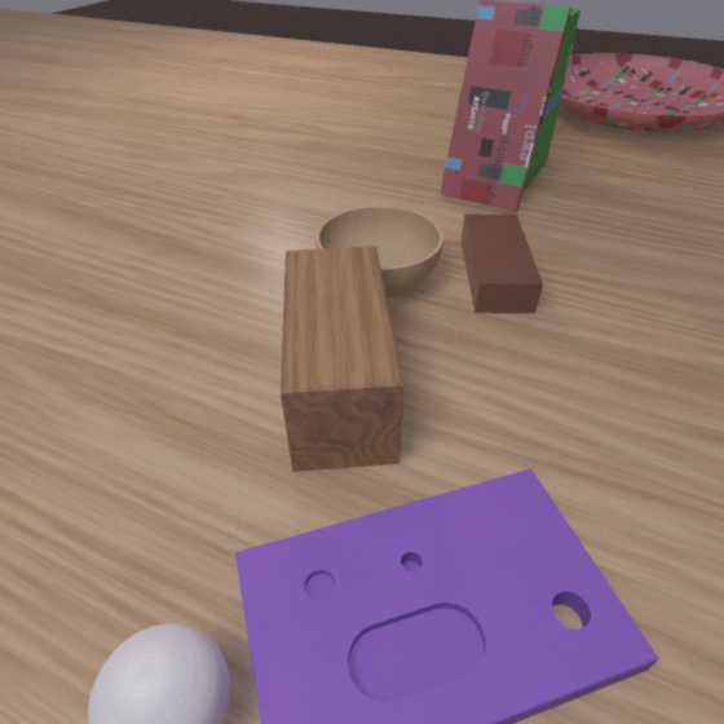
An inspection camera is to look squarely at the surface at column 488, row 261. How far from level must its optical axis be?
Roughly 90°.
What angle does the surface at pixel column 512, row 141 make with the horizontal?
Roughly 71°.
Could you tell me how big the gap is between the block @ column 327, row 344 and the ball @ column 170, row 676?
Roughly 8.0 cm.
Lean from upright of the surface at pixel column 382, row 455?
Roughly 0°.
